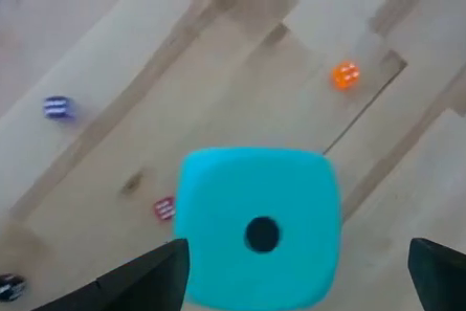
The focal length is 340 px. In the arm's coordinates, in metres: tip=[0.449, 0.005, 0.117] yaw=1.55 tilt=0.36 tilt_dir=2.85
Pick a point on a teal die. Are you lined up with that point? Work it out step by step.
Teal die: pixel (258, 204)
Spot straight below the gripper: (282, 231)
Offset right in the picture ~ -0.011 m
Offset up in the picture ~ 0.013 m
Picture right, in the arm's axes = (cos(yaw), sin(yaw)) = (cos(1.55), sin(1.55)) = (0.021, 1.000)
Picture up, in the arm's axes = (-sin(yaw), cos(yaw)) = (-1.000, 0.021)
Move = offset right * picture right + offset up * picture up = -0.011 * (0.021, 1.000) + 0.013 * (-1.000, 0.021) = (-0.013, -0.011) m
New position = tip + move = (0.449, 0.005) + (-0.013, -0.011) = (0.436, -0.006) m
Length of the move = sqrt((-0.013)**2 + (-0.011)**2) = 0.017 m
Lined up (within 0.02 m)? 0.017 < 0.02, so yes
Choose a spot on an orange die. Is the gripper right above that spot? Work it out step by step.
Orange die: pixel (346, 71)
Spot straight below the gripper: (282, 231)
Offset right in the picture ~ 0.053 m
Offset up in the picture ~ 0.101 m
Picture right, in the arm's axes = (cos(yaw), sin(yaw)) = (cos(1.55), sin(1.55)) = (0.021, 1.000)
Picture up, in the arm's axes = (-sin(yaw), cos(yaw)) = (-1.000, 0.021)
Move = offset right * picture right + offset up * picture up = 0.053 * (0.021, 1.000) + 0.101 * (-1.000, 0.021) = (-0.100, 0.055) m
New position = tip + move = (0.449, 0.005) + (-0.100, 0.055) = (0.349, 0.060) m
Length of the move = sqrt((-0.100)**2 + 0.055**2) = 0.114 m
Lined up (within 0.02 m)? 0.114 >= 0.02, so no
